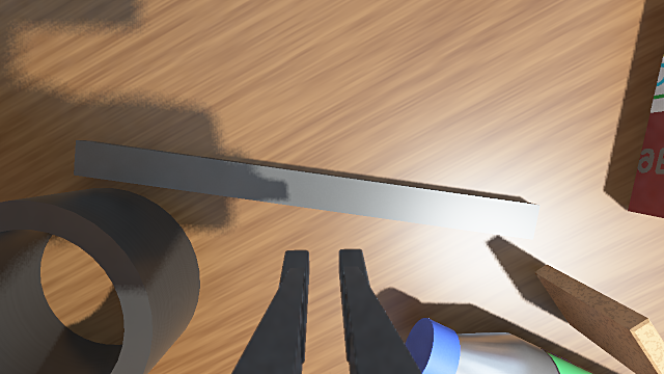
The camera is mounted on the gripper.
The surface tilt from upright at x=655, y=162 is 0 deg.
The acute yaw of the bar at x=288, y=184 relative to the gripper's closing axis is 9 deg.
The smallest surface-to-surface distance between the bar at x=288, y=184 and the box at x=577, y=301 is 2 cm.
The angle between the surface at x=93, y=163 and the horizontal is 0 deg.
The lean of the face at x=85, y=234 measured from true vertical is 90 deg.
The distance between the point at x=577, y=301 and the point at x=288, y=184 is 14 cm.
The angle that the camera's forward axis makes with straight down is 6 deg.
